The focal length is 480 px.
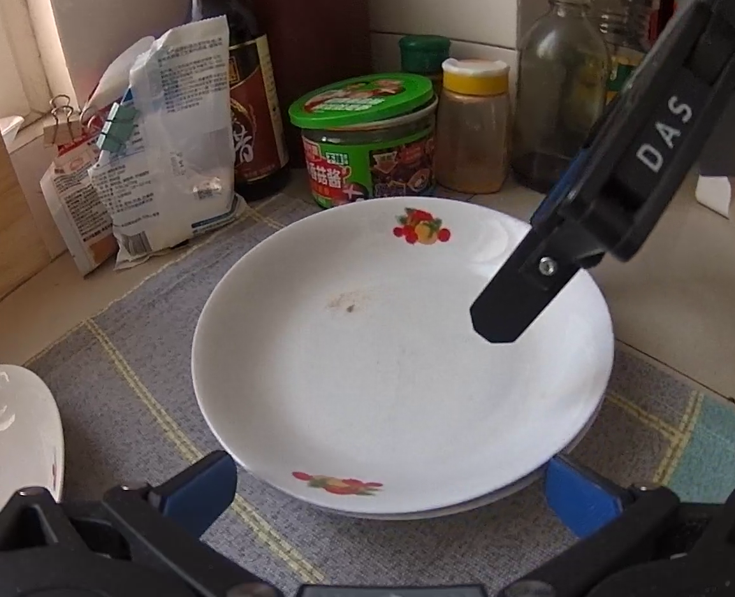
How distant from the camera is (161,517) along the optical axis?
0.077 m

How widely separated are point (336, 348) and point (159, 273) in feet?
0.530

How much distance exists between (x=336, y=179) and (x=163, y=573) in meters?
0.286

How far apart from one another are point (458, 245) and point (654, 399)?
126 millimetres

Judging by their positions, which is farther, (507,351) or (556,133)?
(556,133)

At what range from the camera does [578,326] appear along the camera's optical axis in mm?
179

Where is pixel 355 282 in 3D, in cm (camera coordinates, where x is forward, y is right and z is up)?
(24.7, -0.6, 0.8)

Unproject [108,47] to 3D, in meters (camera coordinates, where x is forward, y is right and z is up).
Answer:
(0.318, -0.219, 0.217)

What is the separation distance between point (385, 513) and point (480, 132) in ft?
0.915

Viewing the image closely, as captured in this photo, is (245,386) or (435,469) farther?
(245,386)

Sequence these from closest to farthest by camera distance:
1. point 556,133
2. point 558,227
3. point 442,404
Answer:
point 558,227 → point 442,404 → point 556,133

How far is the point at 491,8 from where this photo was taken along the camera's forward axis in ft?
1.020

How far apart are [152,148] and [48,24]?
0.185 meters

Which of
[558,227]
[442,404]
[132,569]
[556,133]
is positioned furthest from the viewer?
[556,133]

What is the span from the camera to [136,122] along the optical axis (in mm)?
281

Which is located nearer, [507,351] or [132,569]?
[132,569]

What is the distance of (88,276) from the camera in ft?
1.072

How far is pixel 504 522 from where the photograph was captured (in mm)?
159

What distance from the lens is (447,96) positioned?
31.7 cm

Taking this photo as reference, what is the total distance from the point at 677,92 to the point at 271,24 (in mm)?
327

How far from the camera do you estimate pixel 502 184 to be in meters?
0.351

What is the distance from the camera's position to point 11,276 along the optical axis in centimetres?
23.7

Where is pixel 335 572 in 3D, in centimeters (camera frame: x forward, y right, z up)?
(15.2, -1.3, -9.9)
